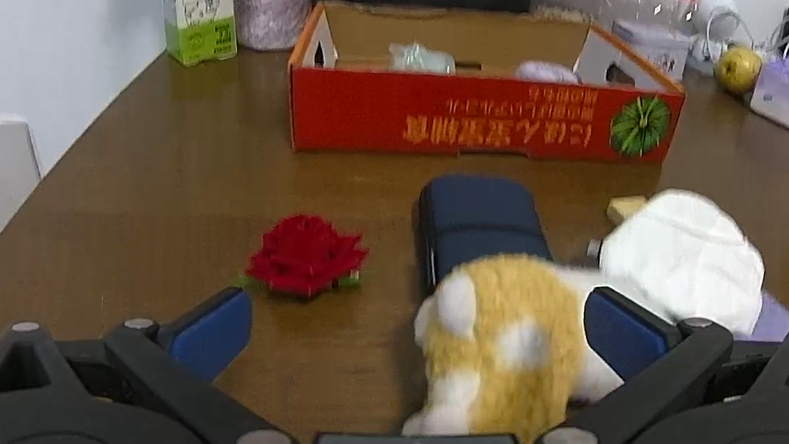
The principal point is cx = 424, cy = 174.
Relative to the camera, where is the plush hamster? Axes are x right, y down, z forward; units are millimeters.
(30, 63, 169)
What is the position of the red artificial rose expressed in the camera frame? Axes: x right, y down, z forward. Answer in millimeters.
(-54, 50, 250)
